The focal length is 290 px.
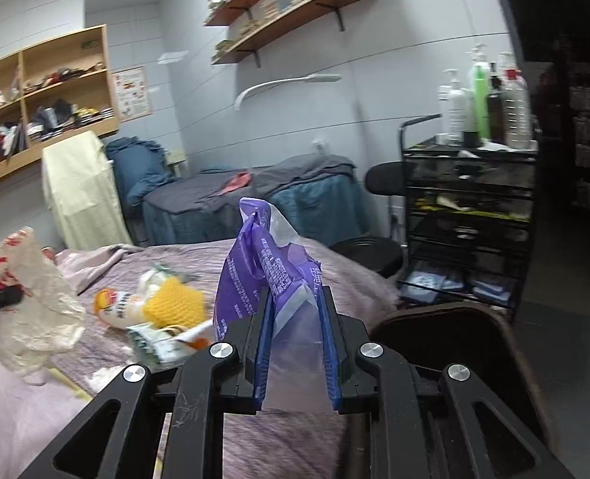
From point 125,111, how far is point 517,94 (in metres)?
3.175

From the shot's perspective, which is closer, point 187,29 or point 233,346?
point 233,346

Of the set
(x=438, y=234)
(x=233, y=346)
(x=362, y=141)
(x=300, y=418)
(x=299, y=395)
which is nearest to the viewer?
(x=233, y=346)

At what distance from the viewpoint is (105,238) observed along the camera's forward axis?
1457 millimetres

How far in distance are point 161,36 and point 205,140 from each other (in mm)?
1569

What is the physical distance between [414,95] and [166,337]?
1.155 meters

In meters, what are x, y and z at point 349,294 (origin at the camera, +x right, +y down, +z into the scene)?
(0.076, 0.077, 0.393)

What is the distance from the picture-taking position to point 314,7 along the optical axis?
0.974 m

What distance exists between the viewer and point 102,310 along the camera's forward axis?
1.187 ft

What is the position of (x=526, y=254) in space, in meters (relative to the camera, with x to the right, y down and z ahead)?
(0.543, 0.043, 0.517)

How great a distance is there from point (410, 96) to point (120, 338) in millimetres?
1215

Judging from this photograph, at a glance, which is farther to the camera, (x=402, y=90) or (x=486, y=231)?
(x=402, y=90)

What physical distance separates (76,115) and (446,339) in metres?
2.312

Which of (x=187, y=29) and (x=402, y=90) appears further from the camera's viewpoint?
(x=187, y=29)

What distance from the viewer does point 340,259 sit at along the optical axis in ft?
1.618

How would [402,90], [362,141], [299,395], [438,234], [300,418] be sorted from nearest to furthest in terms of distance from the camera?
[299,395]
[300,418]
[438,234]
[402,90]
[362,141]

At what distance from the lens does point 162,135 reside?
272.7cm

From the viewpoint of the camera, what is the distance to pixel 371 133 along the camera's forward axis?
1.215 m

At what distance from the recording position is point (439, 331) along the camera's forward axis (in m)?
0.367

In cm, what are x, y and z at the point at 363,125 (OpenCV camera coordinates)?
(31.8, -52.1, 122.9)

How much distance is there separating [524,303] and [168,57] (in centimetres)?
373.6

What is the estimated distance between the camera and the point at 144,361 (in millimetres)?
297

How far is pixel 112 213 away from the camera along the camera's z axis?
147.6 centimetres
